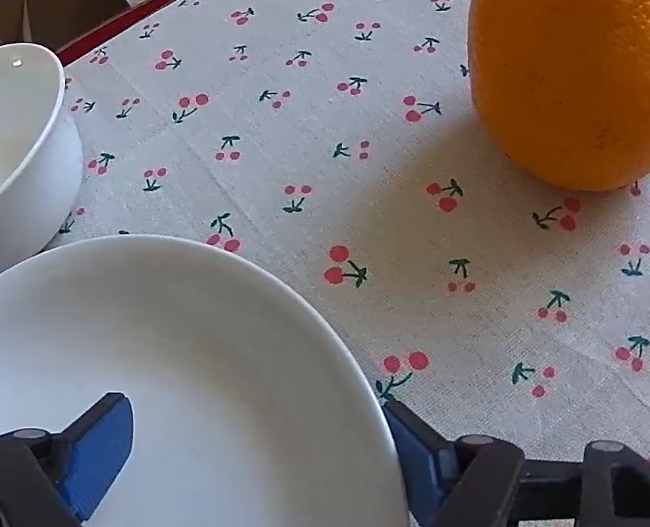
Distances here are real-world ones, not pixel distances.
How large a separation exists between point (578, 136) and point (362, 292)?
0.274 ft

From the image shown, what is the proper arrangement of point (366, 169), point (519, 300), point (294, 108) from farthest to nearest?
point (294, 108) → point (366, 169) → point (519, 300)

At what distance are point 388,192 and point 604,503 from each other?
14.8 centimetres

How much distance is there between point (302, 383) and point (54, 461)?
0.207ft

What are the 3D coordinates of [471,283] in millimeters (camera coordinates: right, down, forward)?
(46, 6, 184)

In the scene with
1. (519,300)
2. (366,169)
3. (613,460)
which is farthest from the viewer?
(366,169)

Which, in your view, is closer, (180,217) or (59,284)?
(59,284)

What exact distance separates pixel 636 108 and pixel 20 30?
3.432 feet

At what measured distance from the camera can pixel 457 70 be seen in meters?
0.232

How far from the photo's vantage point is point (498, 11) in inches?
6.19

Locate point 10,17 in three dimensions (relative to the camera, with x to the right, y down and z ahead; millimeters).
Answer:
(-544, -445, 877)

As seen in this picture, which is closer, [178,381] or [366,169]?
[178,381]

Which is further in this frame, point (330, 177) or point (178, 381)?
point (330, 177)

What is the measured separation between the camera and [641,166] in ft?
0.534

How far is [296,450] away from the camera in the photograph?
13.7 cm

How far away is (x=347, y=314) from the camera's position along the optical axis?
0.187 m

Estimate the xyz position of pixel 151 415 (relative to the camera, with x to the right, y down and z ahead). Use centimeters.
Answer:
(-4.8, 4.3, 15.7)

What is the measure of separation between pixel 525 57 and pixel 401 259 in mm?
76

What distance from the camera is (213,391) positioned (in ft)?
0.505

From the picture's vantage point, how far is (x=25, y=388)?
0.163 m

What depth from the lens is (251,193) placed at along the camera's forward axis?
21.9cm

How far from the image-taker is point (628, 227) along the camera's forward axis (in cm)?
18.2

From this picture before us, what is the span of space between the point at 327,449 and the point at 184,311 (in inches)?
2.17
